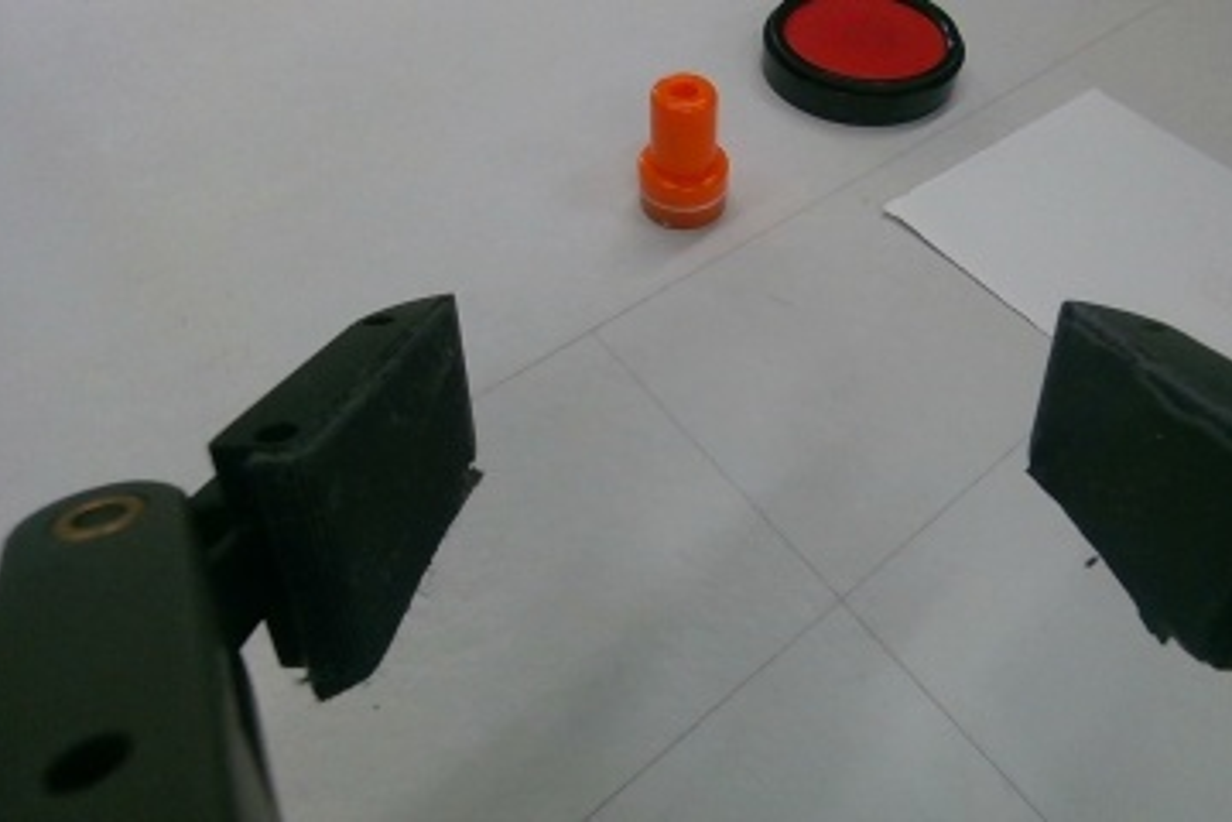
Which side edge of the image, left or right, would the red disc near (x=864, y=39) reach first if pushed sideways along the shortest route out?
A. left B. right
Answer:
B. right
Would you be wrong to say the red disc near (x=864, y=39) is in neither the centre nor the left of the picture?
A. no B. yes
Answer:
A. no
